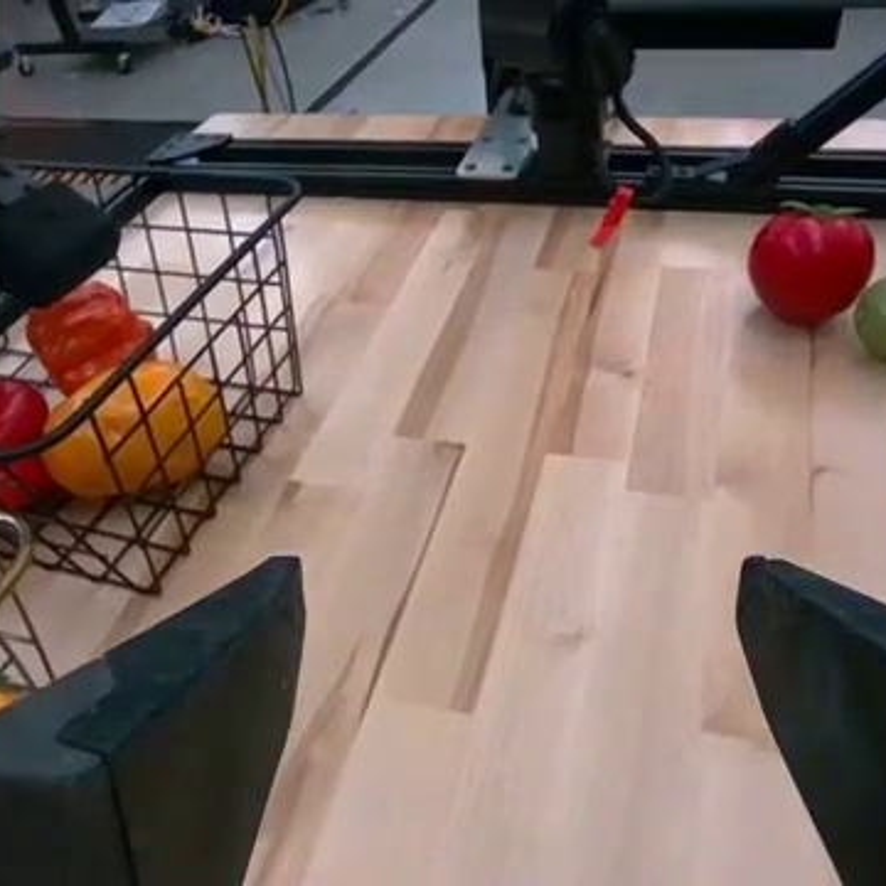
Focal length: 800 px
> Is the tomato at (815, 254) to the left of the fingers? Write 1 for yes and 0 for no.
0
> Would advancing the gripper 20 cm along its pointing direction carry the fingertips beyond the point level with the tomato at (815, 254)? Write 1 for yes and 0 for no.
0
